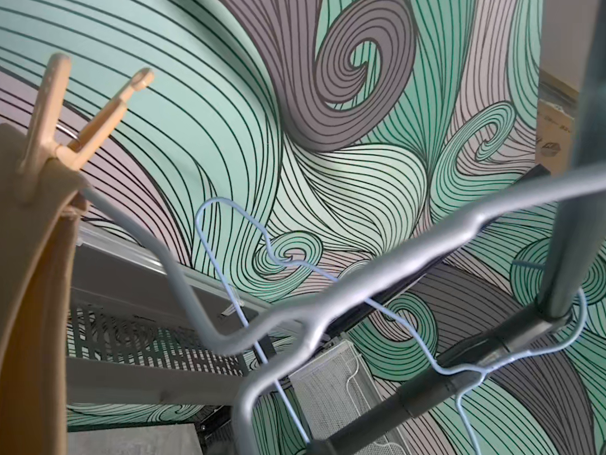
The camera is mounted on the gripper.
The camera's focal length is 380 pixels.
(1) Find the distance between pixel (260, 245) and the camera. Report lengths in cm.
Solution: Around 55.7cm.
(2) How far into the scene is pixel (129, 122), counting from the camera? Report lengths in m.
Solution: Around 0.335m.
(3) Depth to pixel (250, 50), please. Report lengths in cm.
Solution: Around 34.6cm.
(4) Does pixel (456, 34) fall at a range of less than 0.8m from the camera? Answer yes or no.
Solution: Yes.
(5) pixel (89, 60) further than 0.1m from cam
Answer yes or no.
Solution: Yes.
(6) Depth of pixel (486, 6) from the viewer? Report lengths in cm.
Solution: Around 45.6cm.
